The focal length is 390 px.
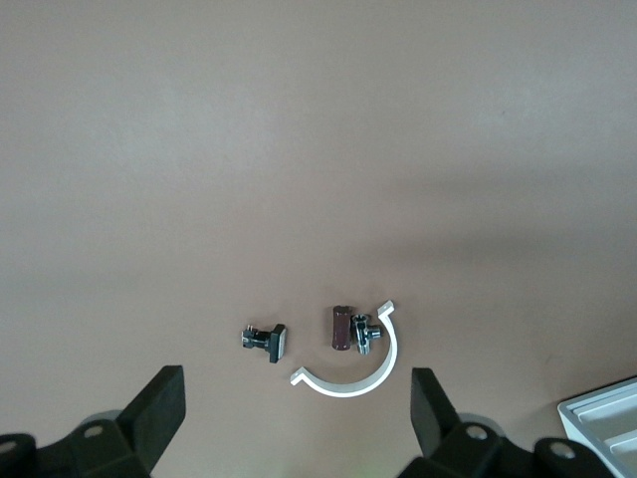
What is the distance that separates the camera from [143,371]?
0.617m

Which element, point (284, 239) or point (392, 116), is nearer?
point (392, 116)

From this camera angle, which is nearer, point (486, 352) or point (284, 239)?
point (284, 239)

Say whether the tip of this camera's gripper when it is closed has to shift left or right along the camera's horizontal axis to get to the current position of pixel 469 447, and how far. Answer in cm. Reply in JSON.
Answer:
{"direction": "right", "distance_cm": 4.8}

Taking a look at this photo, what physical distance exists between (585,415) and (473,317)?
0.774 feet

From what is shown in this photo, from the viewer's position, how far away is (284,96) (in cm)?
51.8

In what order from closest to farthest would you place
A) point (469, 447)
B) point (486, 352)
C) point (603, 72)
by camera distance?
point (469, 447) → point (603, 72) → point (486, 352)

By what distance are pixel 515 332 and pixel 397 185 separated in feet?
0.967

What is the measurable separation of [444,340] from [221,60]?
51.6 cm

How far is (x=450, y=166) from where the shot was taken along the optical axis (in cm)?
53.6

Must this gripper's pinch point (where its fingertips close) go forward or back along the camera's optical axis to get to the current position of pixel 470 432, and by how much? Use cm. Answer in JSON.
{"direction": "back", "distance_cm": 5.9}

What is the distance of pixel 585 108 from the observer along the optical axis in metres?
0.516

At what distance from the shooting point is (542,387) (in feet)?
2.017

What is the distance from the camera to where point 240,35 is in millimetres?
501

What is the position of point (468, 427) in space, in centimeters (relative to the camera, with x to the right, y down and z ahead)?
(4.2, 5.2, 10.8)

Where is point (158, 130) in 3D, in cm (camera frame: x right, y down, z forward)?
(-22.5, -15.5, 53.0)

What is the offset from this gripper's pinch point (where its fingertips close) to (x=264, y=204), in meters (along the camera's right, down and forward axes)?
(-0.072, -0.117, 0.388)

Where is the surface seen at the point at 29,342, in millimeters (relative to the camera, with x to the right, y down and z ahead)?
(-465, 157, 608)

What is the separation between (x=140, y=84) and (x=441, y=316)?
542 millimetres

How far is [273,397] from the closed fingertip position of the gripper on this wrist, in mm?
502

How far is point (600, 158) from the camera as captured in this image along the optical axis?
1.741 feet

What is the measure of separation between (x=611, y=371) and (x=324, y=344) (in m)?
0.458

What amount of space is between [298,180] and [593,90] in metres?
0.414

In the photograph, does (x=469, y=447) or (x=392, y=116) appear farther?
(x=392, y=116)

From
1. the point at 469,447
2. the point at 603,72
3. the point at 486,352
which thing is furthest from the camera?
the point at 486,352

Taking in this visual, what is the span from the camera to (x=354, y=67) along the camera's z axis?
0.508 meters

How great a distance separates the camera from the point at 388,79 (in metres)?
0.511
